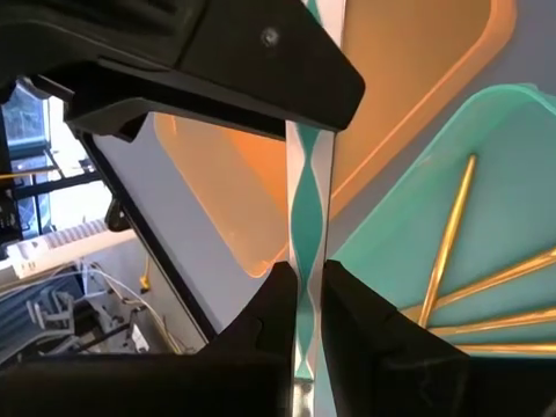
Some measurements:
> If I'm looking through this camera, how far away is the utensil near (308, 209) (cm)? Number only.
8.9
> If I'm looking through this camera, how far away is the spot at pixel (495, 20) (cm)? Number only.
18.1
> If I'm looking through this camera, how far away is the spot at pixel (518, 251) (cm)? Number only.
21.6
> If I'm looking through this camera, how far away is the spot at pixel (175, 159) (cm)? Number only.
34.5
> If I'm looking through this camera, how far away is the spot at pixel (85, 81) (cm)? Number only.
10.0
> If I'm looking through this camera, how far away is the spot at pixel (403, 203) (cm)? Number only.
25.0
